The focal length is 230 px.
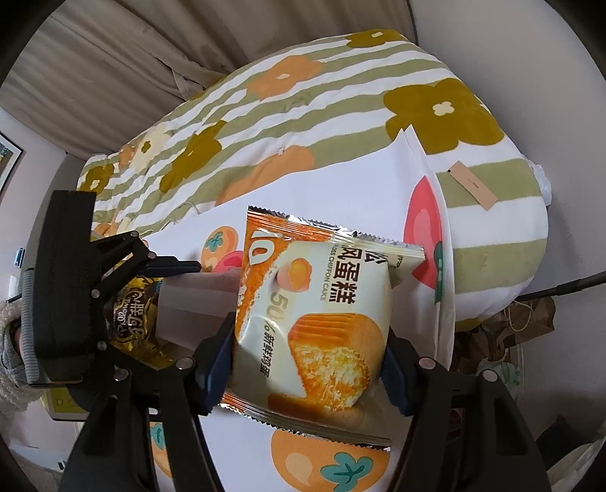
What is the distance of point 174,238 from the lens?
0.243 meters

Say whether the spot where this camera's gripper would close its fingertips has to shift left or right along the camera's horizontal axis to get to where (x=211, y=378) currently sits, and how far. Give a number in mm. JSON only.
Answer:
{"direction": "left", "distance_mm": 34}

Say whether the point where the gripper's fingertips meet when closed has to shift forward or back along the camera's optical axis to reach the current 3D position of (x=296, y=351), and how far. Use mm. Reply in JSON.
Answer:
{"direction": "back", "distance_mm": 40}

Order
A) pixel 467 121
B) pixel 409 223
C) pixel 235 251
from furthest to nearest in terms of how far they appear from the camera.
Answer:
pixel 467 121 → pixel 235 251 → pixel 409 223

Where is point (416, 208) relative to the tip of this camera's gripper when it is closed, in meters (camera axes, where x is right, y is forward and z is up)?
(0.070, 0.004, 0.067)

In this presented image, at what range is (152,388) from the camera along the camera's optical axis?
61 mm

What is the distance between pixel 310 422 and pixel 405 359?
0.161 feet

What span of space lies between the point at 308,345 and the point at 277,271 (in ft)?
0.111

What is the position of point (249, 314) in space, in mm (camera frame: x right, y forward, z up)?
(-24, 97, -25)

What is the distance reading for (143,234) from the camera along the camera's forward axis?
59.2 cm

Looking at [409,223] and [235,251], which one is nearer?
[409,223]

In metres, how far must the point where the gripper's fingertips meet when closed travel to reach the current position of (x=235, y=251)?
0.103

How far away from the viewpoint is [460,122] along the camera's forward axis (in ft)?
1.030

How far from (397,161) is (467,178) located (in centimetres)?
24.8

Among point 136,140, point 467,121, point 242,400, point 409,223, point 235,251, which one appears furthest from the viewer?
point 136,140

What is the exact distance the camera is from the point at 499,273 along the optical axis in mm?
265

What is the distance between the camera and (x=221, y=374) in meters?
0.079

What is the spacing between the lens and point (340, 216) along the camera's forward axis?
0.168 metres

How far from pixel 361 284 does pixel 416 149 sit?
0.110 m

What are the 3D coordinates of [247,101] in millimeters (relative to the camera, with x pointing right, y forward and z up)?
(-181, 611, 500)

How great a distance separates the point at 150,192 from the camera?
25.99 inches

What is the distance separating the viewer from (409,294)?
0.415 feet

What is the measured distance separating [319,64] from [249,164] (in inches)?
17.48

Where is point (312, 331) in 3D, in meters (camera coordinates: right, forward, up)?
(0.003, 0.090, -0.030)

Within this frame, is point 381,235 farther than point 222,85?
No

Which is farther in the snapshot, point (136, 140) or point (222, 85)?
point (136, 140)
